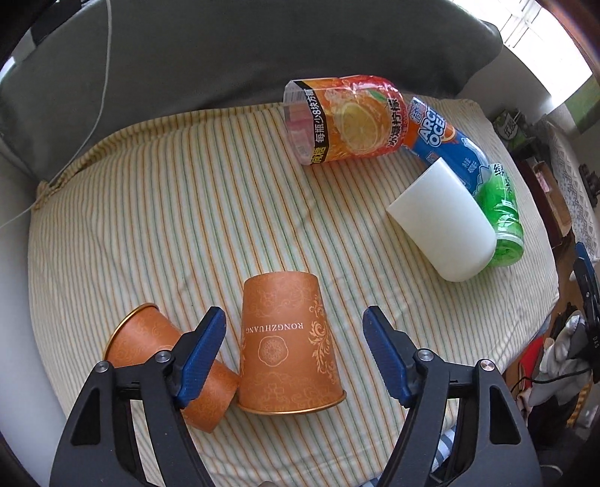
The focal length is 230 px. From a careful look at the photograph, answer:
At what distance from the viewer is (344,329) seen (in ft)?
0.605

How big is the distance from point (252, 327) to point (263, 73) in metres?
0.287

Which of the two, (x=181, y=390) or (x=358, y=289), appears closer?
(x=181, y=390)

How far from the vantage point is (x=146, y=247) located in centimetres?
18.2

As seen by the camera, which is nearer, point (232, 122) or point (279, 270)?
point (279, 270)

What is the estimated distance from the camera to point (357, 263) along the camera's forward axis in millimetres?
201

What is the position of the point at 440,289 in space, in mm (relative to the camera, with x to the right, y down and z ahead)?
(149, 42, 202)

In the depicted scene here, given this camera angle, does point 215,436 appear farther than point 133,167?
No

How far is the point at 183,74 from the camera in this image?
18.7cm

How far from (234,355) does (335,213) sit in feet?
0.505

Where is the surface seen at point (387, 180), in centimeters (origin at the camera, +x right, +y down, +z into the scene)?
(10.0, -7.4, 22.8)

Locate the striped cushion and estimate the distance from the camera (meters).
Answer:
[187,209], 0.197 meters

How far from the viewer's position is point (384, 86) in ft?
0.512

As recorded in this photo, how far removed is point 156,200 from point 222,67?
0.575ft

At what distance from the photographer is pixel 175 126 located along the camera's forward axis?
8.63 inches

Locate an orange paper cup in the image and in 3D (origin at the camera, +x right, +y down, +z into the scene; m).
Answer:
[286,343], at (-0.005, 0.052, 0.120)

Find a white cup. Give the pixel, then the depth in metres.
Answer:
(443, 224), 0.157 metres

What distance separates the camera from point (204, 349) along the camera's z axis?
8.7 centimetres

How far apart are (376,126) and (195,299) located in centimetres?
20.9

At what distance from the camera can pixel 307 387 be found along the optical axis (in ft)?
0.358
